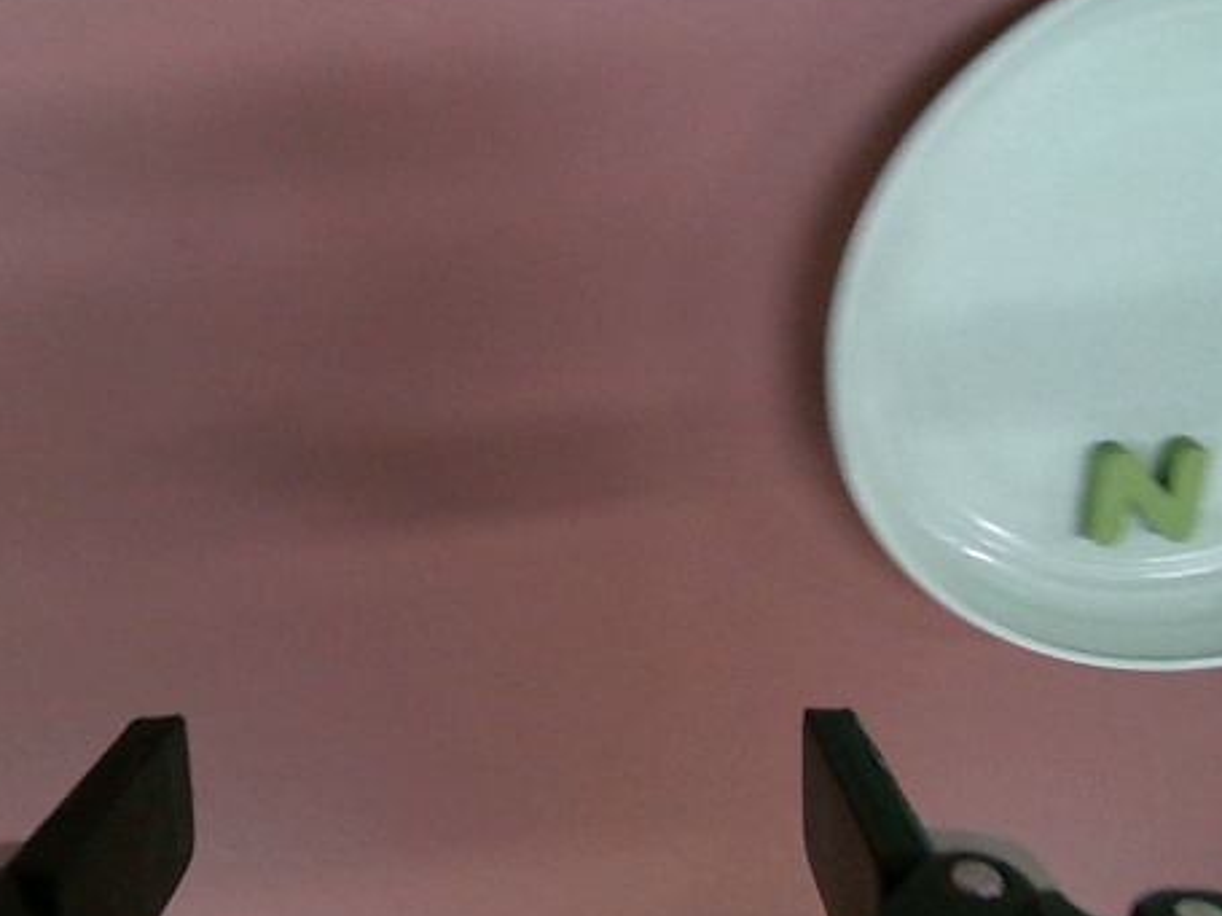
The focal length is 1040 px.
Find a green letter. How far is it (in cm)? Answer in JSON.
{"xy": [1123, 487], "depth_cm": 28.7}
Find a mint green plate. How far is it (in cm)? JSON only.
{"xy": [1123, 240], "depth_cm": 27.2}
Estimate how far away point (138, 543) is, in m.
0.319
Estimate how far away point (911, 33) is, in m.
0.259
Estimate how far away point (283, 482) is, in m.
0.310
